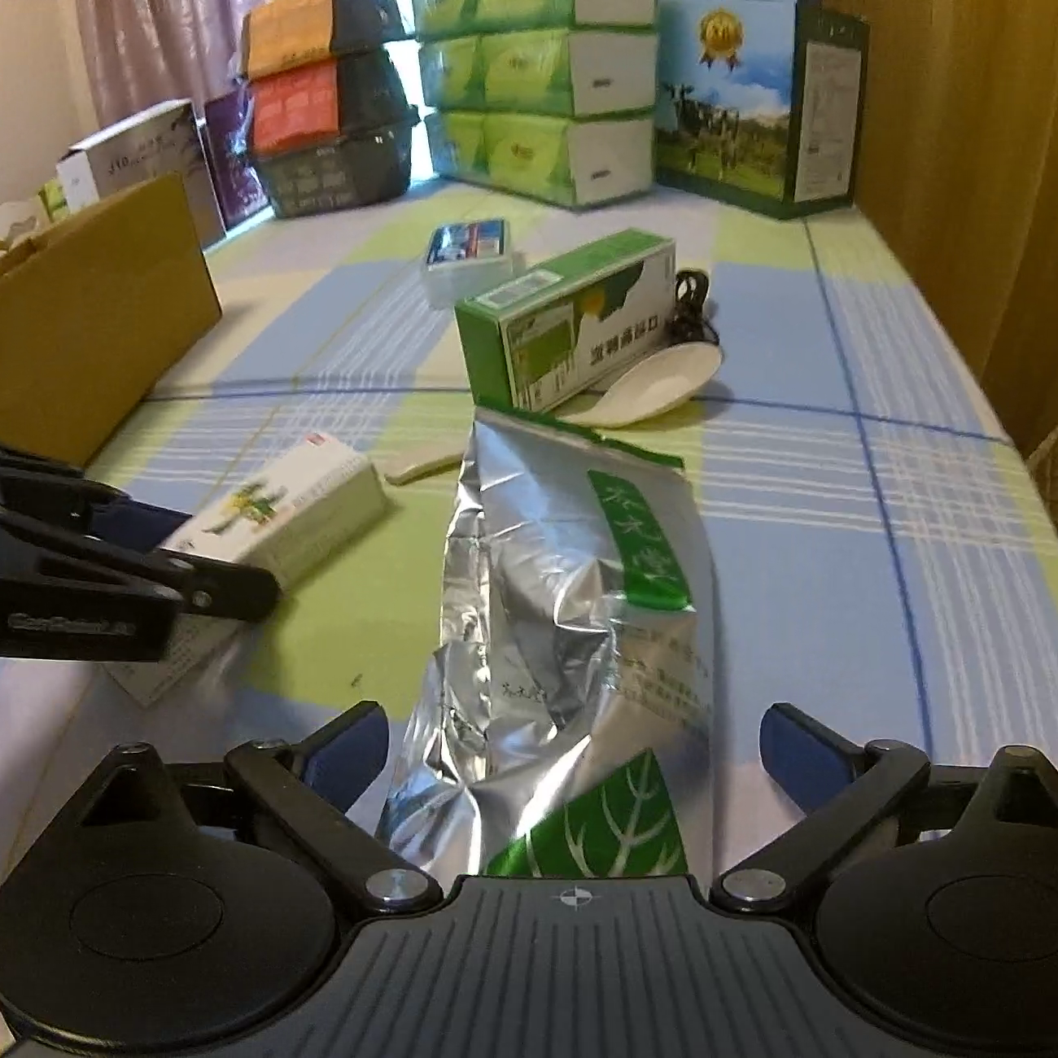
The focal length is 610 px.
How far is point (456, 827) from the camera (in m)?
0.107
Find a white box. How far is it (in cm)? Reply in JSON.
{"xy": [302, 504], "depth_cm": 20.2}
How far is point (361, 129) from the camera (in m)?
0.455
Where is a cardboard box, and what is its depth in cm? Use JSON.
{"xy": [592, 310], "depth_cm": 25.2}
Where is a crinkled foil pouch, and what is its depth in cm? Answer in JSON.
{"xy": [556, 751], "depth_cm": 11.2}
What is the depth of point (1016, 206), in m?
0.484
